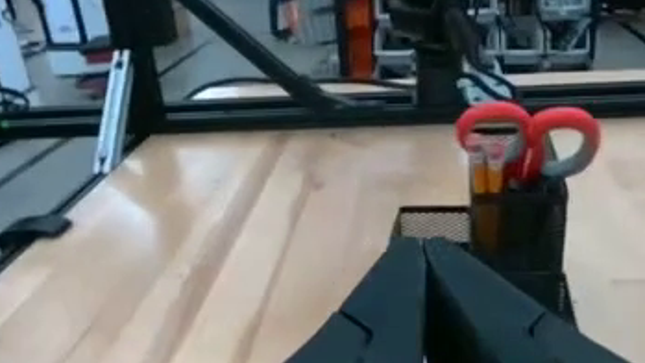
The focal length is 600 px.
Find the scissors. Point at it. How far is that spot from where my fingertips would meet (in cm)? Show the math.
Where the fingertips would meet: pixel (417, 260), depth ≈ 10.9 cm
Scissors: pixel (490, 121), depth ≈ 30.1 cm
Forward = object depth − fingertip depth = 30.1 − 10.9 = 19.2 cm
Right of the fingertips ≈ 5.5 cm
Down from the fingertips ≈ -3.7 cm
Total distance = √(forward² + right² + down²) = √(19.2² + 5.5² + (-3.7)²) = 20.3 cm
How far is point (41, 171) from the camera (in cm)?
271.9
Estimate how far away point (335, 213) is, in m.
0.533
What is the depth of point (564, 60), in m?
2.123
